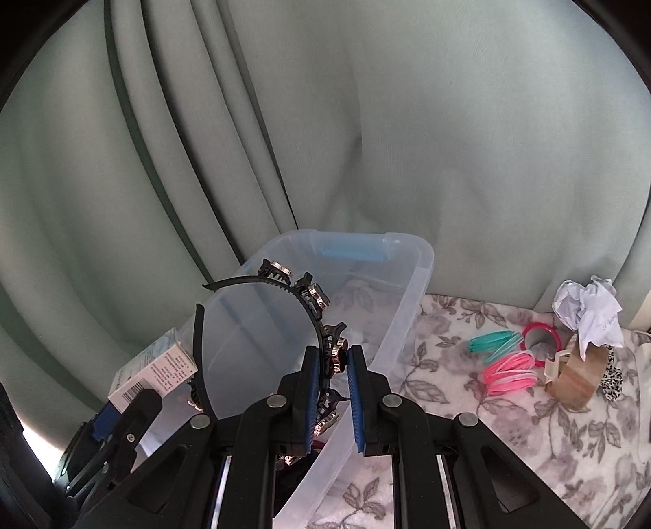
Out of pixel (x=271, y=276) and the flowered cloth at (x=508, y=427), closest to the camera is pixel (x=271, y=276).
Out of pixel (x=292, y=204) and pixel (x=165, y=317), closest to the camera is pixel (x=165, y=317).
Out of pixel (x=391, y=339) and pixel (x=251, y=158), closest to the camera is pixel (x=391, y=339).
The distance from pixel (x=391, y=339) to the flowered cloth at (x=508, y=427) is 21.1cm.
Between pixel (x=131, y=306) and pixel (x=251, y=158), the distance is 23.3cm.
